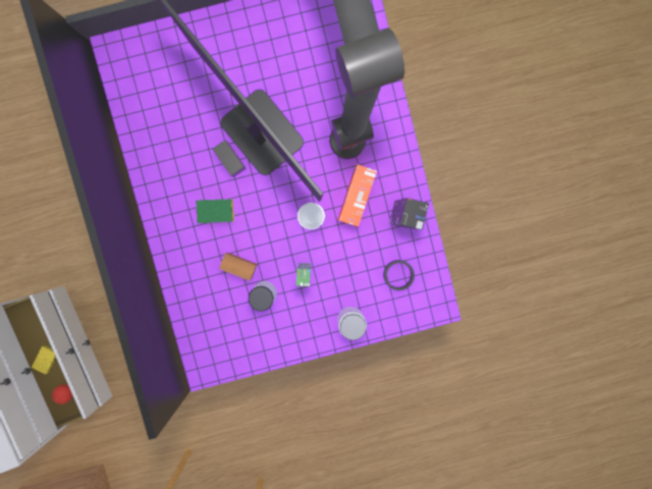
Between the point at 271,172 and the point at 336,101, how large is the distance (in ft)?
0.96

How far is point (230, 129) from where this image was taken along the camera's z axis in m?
1.39

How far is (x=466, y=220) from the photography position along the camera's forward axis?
7.339 feet

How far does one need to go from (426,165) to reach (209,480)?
1867 mm

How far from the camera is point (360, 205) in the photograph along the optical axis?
131.9 centimetres

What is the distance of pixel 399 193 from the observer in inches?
55.93

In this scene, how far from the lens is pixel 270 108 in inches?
54.63

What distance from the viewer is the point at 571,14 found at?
2.20 meters

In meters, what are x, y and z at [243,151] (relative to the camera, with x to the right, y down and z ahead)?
(-0.247, -0.281, 1.393)

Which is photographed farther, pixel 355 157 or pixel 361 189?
pixel 355 157

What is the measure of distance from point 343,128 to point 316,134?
279 millimetres

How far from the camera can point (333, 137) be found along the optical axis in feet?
4.50

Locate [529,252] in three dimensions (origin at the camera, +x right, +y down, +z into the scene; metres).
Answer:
(0.990, 0.037, 2.253)

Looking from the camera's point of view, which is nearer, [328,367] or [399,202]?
[399,202]

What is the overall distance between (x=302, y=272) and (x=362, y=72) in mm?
630

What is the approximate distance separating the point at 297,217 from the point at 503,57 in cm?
147.0

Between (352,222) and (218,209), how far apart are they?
40.2cm

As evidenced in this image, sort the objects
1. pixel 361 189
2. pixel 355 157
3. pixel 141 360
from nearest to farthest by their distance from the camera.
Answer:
pixel 141 360
pixel 361 189
pixel 355 157

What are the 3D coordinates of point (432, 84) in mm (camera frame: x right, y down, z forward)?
(506, -763, 2198)

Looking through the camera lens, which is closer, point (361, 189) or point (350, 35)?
point (350, 35)

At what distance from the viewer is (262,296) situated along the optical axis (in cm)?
131.7

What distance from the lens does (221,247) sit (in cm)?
141.6

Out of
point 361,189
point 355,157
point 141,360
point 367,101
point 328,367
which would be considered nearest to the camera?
point 367,101
